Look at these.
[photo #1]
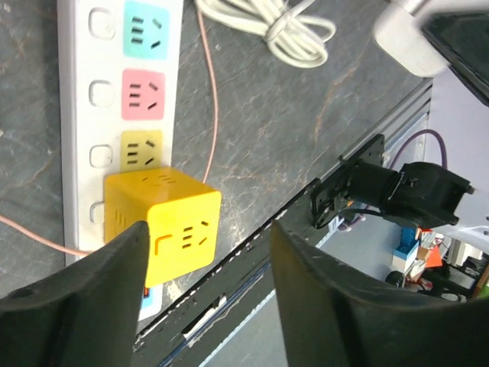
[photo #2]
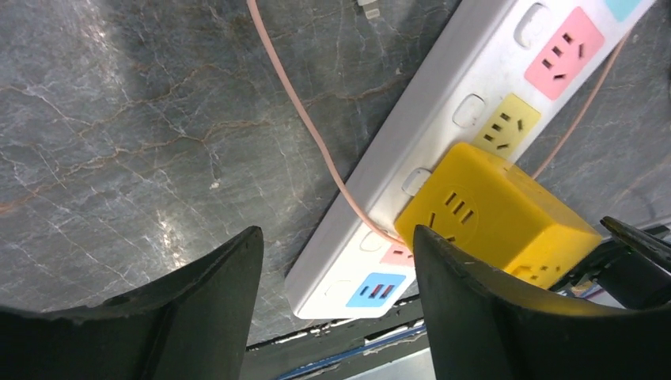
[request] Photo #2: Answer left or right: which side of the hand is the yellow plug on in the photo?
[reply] right
